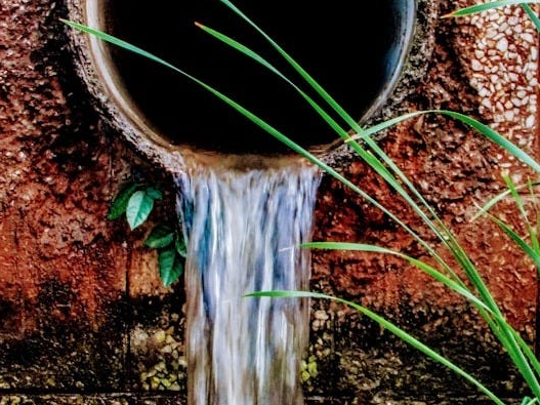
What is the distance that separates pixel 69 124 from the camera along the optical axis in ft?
9.64

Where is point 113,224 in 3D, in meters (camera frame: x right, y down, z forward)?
(-0.53, 0.07, 2.95)

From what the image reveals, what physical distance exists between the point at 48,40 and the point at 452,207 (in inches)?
58.0

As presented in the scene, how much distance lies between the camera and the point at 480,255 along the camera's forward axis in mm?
2921

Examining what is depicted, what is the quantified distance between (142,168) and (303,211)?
0.57 m

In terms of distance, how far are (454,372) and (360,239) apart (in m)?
0.55

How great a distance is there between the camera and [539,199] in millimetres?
2859

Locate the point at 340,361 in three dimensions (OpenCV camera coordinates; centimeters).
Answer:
(24, 54, 294)

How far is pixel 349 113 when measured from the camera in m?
3.11

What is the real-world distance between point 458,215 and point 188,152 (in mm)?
958

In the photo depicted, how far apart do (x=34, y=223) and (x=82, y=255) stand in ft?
0.65

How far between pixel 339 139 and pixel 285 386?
0.84m

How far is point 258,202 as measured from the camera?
111 inches

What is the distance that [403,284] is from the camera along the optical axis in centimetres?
294

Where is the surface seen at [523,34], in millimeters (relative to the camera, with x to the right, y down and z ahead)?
(856, -568, 2878)

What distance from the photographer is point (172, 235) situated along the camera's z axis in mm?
2882

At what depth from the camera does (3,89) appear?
116 inches

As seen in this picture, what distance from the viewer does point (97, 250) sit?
2.97 meters
